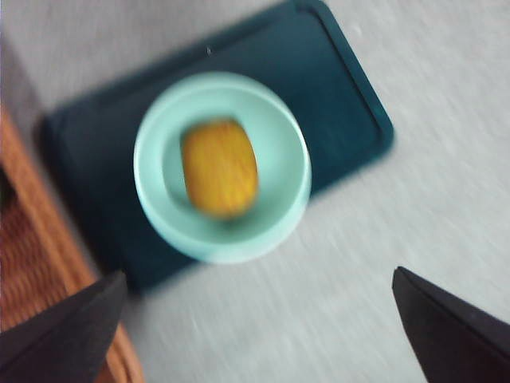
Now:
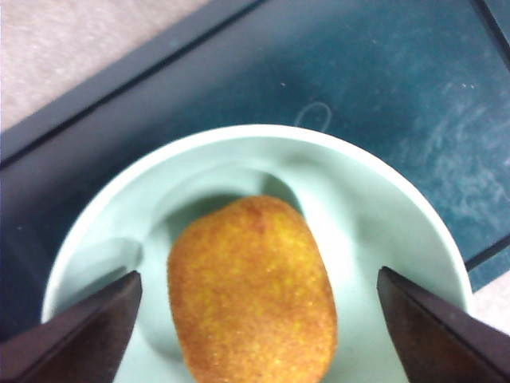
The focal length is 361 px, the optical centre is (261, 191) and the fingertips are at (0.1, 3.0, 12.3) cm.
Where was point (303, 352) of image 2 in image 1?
[243, 184]
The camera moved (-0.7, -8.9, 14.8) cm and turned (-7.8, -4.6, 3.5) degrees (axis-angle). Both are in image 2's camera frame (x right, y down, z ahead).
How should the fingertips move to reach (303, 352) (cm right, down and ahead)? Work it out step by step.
In image 1: (243, 184)
Lens distortion: small
Corrected for the turn = (243, 184) rotated by (7.8, 4.6, -3.5) degrees = (270, 135)
Disparity in y = 135 - 352 = -217 px
Pixels from centre = 135 - 191 = -56 px
Depth = (focal length * move down - pixels from centre * move ahead) / disparity = (361 * (-8.9) - (-56) * 14.8) / (-217) = (-3212.9 - (-828.8)) / (-217) = -2384.1 / (-217) = 11.0 cm
Right of the camera = (x - centre x) * depth / focal length = (303 - 261) * 11.0 / 361 = 1.3 cm
Down from the camera = (y - centre y) * depth / focal length = (352 - 191) * 11.0 / 361 = 4.9 cm
Offset = (right, down, depth) - fingertips = (1.3, 4.9, 11.0) - (0.1, 3.0, 12.3) = (1.2, 1.9, -1.3) cm
Is that point where the fingertips would close? maybe
